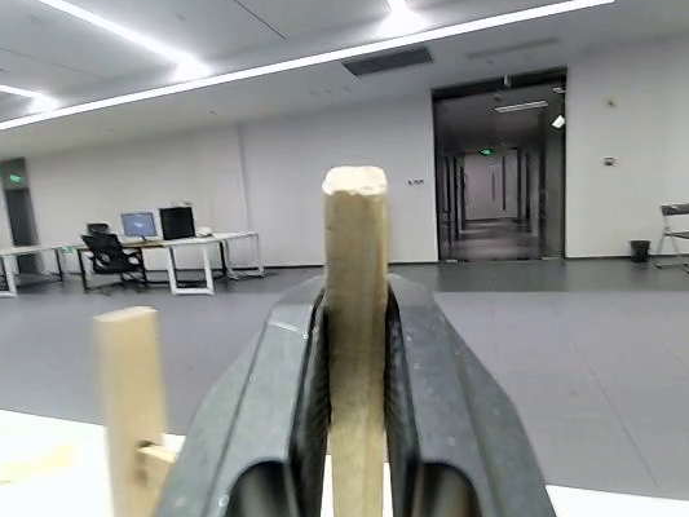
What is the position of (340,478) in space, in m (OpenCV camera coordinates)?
(-0.001, 0.051, 0.091)

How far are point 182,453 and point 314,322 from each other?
0.031m

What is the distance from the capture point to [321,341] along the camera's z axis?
0.076m

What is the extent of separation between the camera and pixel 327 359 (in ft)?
0.267

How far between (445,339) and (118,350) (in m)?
0.291

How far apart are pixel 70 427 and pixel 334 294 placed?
70.6cm

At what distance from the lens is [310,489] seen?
6.3 cm

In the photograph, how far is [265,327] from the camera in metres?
0.074

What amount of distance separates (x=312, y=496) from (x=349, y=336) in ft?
0.094

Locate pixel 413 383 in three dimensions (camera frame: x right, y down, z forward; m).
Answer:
(0.011, 0.020, 0.061)

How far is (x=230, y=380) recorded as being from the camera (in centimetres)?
6.4

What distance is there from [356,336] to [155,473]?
27.8cm

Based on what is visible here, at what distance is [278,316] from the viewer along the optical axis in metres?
0.077

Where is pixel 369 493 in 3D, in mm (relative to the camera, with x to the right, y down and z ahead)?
(6, 55, 92)

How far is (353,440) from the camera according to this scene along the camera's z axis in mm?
87

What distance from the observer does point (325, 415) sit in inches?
3.06

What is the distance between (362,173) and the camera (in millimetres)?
79

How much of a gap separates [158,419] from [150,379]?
3.1 centimetres
